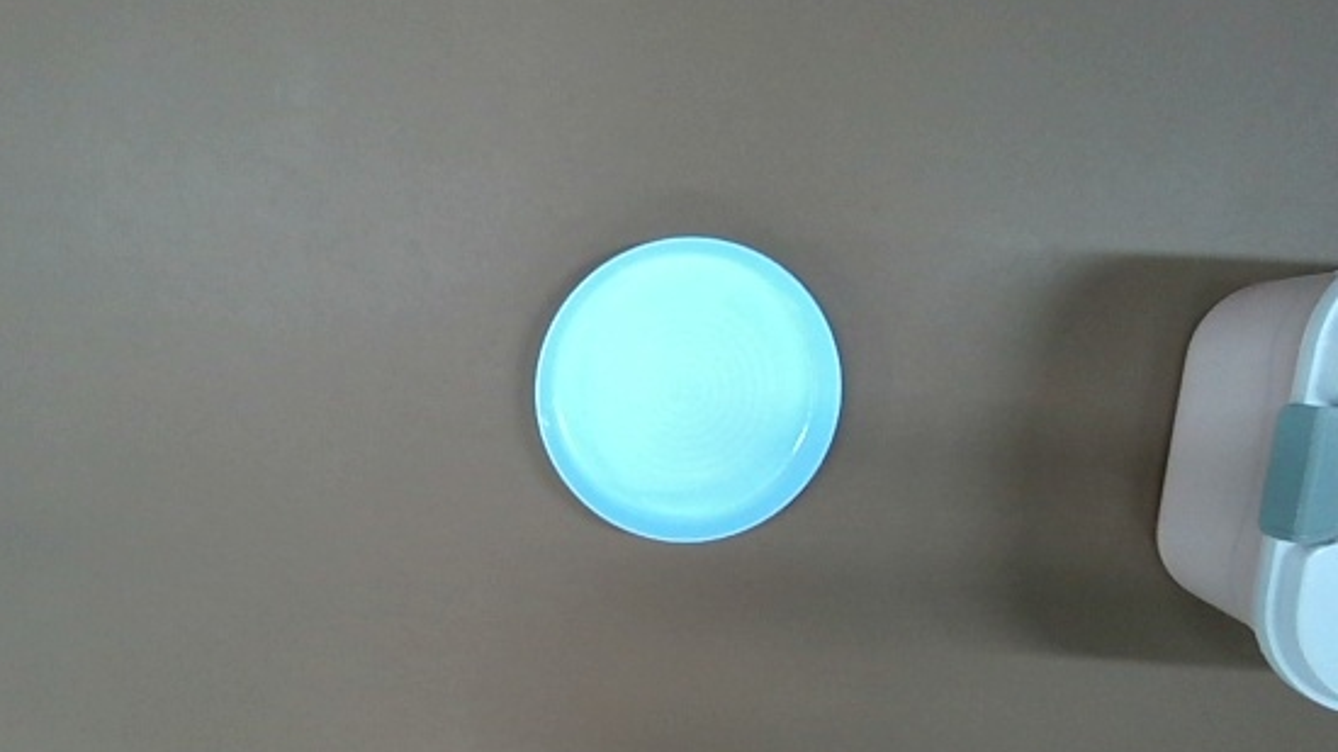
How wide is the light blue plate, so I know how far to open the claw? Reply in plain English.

That'd be about 18.6 cm.

